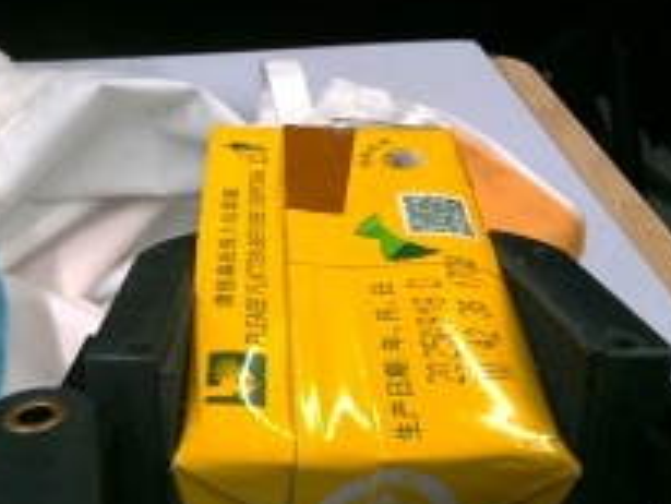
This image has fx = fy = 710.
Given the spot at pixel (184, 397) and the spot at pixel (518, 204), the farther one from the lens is the spot at pixel (518, 204).
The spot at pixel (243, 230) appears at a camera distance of 93 mm.
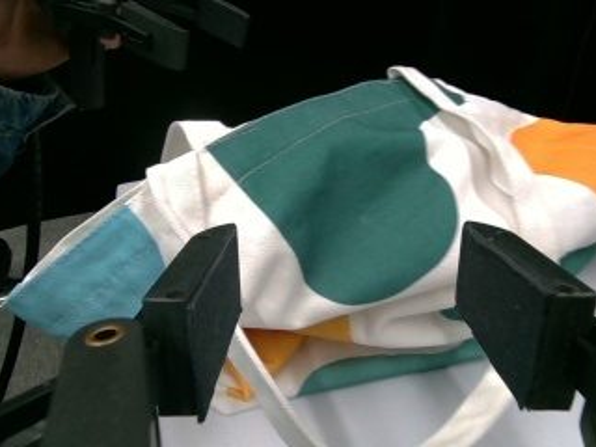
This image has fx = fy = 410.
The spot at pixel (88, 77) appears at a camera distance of 311 mm.
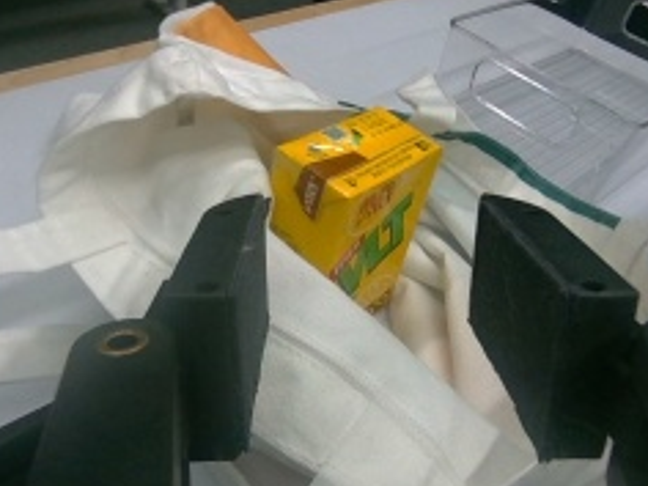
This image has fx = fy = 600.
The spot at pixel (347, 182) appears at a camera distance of 231 mm.
